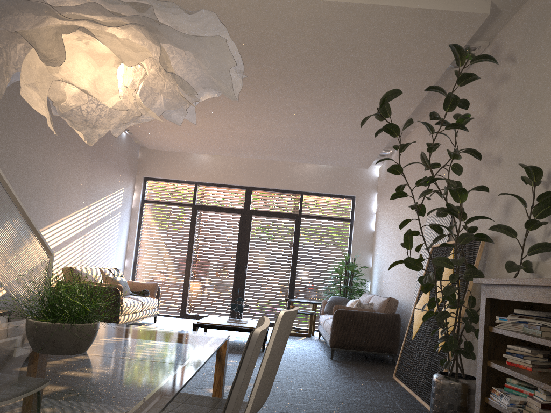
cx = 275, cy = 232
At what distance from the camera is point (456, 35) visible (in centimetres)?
442

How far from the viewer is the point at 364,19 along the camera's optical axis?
4299 millimetres

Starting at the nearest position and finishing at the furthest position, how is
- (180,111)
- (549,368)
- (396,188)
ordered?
(180,111) → (549,368) → (396,188)

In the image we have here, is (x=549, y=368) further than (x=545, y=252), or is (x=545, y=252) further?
(x=545, y=252)

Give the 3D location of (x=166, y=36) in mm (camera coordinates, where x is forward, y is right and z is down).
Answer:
(1527, -349, -628)

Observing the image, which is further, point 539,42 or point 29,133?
point 29,133

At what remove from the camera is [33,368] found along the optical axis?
4.49ft

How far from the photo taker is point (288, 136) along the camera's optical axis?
8045 mm

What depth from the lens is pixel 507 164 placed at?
161 inches

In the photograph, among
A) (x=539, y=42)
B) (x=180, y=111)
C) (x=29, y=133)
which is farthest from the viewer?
(x=29, y=133)

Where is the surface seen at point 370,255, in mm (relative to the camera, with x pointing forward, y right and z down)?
(9942, 1982, 469)

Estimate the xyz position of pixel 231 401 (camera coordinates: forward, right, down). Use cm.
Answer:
(106, -10, 38)

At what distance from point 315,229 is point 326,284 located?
1.19 m

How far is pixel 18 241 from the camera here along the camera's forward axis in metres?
4.22

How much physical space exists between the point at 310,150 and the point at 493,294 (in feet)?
19.7

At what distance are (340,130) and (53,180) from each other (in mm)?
4290

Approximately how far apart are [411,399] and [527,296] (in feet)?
7.29

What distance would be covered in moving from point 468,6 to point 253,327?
15.3 ft

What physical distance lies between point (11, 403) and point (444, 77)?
5.64m

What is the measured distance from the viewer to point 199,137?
867 cm

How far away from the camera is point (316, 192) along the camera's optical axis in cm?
1011

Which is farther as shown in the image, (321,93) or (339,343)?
(339,343)

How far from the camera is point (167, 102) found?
1983 mm
